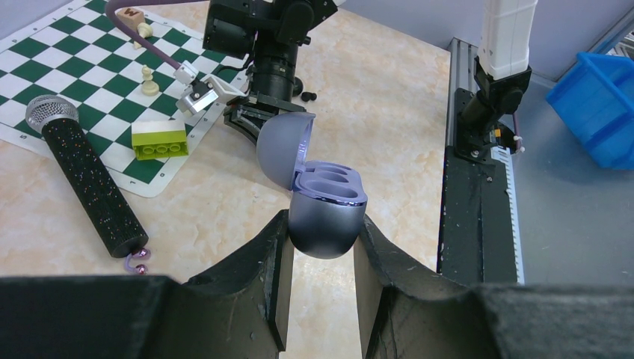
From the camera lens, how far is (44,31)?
1.659ft

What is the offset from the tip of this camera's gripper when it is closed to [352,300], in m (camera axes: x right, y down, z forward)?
(0.037, 0.127, 0.241)

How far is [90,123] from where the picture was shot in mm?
435

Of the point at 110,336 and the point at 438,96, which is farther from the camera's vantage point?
the point at 438,96

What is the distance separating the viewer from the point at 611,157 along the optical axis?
623 millimetres

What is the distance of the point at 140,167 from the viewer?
417 mm

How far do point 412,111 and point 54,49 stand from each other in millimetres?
600

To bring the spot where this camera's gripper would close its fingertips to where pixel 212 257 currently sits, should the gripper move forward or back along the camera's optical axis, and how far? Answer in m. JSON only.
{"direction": "forward", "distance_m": 0.229}

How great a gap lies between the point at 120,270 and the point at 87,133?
20.1cm

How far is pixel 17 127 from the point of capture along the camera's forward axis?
15.99 inches

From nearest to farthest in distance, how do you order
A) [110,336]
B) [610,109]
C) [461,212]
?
[110,336], [461,212], [610,109]

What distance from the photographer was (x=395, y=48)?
73.1 centimetres

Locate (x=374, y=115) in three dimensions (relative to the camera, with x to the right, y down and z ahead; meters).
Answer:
(0.094, -0.116, 0.584)

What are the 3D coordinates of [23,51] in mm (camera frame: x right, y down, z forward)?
(-443, -190, 475)

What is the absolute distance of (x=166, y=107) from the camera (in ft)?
1.577

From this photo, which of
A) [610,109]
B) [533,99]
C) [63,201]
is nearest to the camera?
[63,201]

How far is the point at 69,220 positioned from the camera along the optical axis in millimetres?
362

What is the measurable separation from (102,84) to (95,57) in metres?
0.064

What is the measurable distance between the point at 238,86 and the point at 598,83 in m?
0.701

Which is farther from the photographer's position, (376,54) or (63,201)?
(376,54)

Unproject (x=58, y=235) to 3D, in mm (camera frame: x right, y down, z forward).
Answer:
(-289, 62, 350)

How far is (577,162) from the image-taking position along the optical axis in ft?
2.123

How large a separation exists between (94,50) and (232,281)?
0.601 metres

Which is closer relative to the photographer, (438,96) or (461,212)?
(461,212)

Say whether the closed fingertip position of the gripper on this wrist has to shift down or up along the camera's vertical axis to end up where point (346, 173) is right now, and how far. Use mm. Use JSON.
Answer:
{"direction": "up", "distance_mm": 22}

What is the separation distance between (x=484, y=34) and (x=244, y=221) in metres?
0.432

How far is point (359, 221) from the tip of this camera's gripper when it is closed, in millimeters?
39
